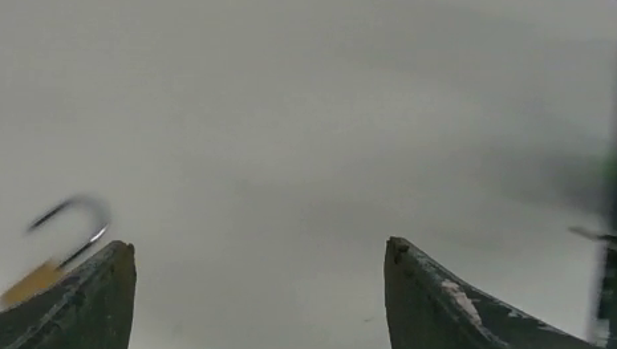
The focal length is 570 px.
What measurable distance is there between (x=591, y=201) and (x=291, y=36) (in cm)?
32.5

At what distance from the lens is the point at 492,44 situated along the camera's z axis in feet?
2.004

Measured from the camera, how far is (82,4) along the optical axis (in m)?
0.599

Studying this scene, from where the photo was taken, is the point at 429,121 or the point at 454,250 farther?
the point at 429,121

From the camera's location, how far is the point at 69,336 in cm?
9.3

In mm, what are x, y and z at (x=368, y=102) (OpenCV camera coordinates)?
(57, -70, 563)

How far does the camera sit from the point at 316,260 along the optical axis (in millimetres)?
483

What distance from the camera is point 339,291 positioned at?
0.472 m

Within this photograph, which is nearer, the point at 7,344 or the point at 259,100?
the point at 7,344

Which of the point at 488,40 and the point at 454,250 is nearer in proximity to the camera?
the point at 454,250

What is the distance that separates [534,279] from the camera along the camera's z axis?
49.0cm

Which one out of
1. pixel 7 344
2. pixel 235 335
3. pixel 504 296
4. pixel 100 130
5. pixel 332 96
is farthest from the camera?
pixel 332 96

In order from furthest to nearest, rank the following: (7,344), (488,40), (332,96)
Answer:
(488,40) → (332,96) → (7,344)

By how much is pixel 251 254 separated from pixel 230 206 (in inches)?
1.90

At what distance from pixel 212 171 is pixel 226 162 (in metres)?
0.015

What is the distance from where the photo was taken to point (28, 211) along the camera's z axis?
484 mm

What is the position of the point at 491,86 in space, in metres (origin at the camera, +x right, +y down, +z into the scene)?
(0.180, -0.087, 0.583)

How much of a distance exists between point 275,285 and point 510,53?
1.134ft

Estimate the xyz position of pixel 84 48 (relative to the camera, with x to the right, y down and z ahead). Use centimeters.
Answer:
(-23.0, -12.9, 57.2)

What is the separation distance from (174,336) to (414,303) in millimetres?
366

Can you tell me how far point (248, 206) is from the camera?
50.2 centimetres

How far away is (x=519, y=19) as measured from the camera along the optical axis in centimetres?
63.0

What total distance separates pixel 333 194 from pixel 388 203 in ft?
0.159
